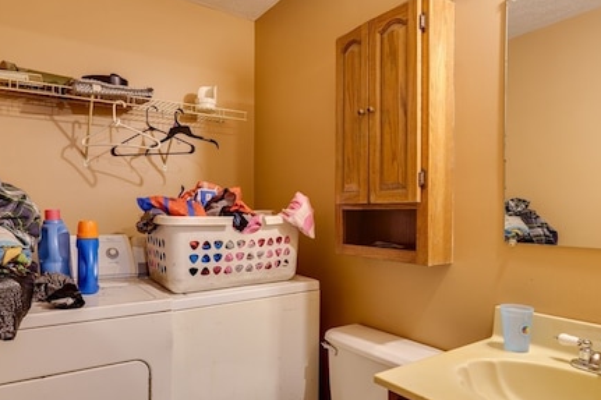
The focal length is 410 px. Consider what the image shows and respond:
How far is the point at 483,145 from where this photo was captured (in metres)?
1.38

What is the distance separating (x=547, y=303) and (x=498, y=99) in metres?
0.64

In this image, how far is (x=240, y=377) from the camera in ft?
5.28

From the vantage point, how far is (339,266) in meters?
1.93

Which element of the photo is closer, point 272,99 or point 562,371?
point 562,371

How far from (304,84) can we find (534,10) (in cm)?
110

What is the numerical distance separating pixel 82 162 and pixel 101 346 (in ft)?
3.37

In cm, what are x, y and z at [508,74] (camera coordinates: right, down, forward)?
(64, -39, 131)

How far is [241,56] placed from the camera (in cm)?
250

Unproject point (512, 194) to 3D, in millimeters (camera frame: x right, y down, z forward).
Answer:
(649, -16, 1298)

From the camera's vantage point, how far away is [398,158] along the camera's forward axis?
1.41 m

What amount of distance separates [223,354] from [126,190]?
103 centimetres

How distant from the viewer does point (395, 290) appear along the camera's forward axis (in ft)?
5.44

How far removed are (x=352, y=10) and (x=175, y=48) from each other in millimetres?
990

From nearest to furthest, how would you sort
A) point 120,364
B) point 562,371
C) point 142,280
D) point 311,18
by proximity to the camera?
point 562,371 → point 120,364 → point 142,280 → point 311,18

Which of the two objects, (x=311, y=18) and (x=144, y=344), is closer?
(x=144, y=344)

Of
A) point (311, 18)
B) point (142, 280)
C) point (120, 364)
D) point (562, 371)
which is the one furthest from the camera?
point (311, 18)

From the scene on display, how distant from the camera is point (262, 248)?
1.72m

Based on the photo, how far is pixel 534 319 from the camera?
48.2 inches

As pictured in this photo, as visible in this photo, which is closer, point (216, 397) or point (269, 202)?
point (216, 397)

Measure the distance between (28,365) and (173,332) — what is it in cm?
45

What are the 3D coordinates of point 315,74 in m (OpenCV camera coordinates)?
(0.07, -0.63, 2.07)

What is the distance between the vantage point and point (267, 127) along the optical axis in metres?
2.42
